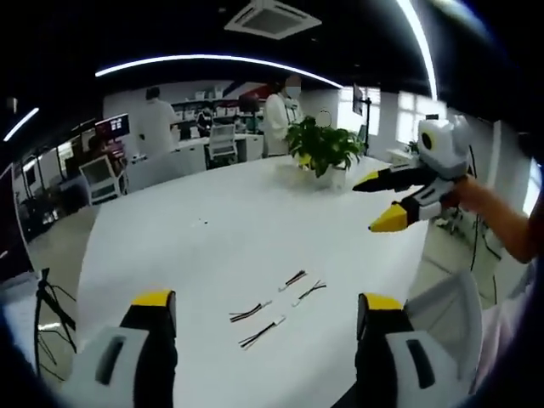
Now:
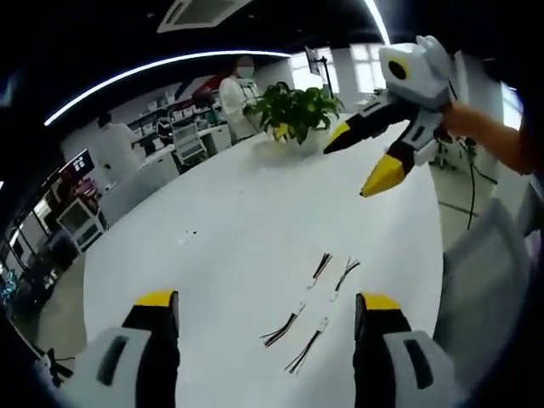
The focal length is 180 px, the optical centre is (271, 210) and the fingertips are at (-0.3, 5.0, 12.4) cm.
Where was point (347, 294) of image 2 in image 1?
[306, 305]
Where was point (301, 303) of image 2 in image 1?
[269, 299]
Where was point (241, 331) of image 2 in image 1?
[217, 305]
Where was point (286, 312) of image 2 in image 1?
[254, 300]
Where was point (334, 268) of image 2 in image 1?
[304, 283]
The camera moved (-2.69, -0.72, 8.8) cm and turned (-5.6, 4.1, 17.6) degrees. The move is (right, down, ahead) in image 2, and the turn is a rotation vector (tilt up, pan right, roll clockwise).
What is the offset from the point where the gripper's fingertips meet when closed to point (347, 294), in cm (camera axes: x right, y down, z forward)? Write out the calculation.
Same point in image 1: (306, 305)
Lens distortion: too large to triangulate
Estimated depth ≈ 25.1 cm
Right of the camera ≈ 12.4 cm
Down from the camera ≈ 13.8 cm
From the fingertips = (right, down, depth) - fingertips = (12.4, 13.8, 25.1) - (-0.3, 5.0, 12.4) = (12.7, 8.8, 12.7) cm
Between the fingers? no
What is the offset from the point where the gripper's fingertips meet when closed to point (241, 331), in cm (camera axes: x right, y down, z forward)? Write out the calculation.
Same point in image 1: (217, 305)
Lens distortion: too large to triangulate
Estimated depth ≈ 23.8 cm
Right of the camera ≈ -4.7 cm
Down from the camera ≈ 19.4 cm
From the fingertips = (right, down, depth) - fingertips = (-4.7, 19.4, 23.8) - (-0.3, 5.0, 12.4) = (-4.4, 14.4, 11.4) cm
Between the fingers? no
